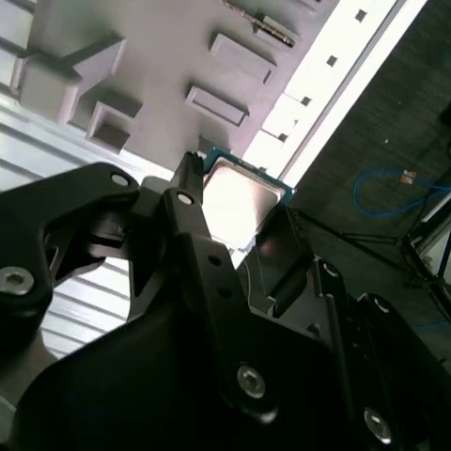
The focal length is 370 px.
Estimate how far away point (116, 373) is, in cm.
6.1
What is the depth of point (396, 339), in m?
0.10
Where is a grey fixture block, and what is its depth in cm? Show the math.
Pixel: (225, 49)
Endpoints: (213, 42), (270, 75)
Apparent size = √((270 - 213)² + (75 - 42)²) = 66 px
Physical size ≈ 5.4 cm
Depth = focal length × physical size / apparent size = 370 × 5.4 / 66 = 30.3 cm
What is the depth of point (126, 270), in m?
0.47
